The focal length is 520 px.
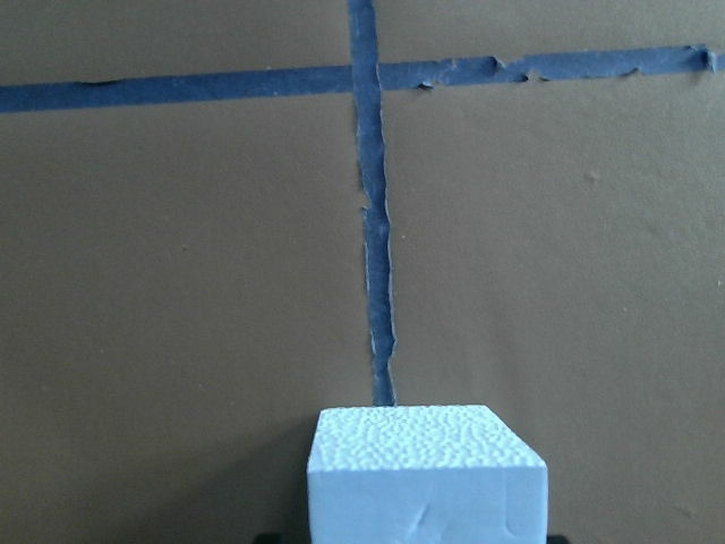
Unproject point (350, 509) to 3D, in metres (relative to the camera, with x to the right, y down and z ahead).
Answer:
(-0.003, 0.059, 0.128)

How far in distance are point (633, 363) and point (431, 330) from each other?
0.245ft

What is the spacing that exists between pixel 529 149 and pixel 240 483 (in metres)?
0.159

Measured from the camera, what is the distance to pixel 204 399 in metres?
0.188

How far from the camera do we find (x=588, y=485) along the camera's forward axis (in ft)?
0.621

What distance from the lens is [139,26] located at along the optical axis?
0.619ft

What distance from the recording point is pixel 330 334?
7.42 inches

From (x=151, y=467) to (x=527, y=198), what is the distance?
16.6cm

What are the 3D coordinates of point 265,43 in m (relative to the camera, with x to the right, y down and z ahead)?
(-0.036, -0.082, 0.189)

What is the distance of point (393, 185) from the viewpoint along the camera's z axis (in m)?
0.189

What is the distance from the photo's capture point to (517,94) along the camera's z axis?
19.0cm

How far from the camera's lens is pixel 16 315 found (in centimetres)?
18.7

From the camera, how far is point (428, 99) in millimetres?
190

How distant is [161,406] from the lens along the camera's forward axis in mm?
188

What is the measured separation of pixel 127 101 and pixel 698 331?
223 millimetres

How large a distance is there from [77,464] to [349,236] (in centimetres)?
12.7

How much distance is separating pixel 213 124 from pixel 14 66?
7.5cm

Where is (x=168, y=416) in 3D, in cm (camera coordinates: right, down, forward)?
(-7.0, 5.2, 18.8)
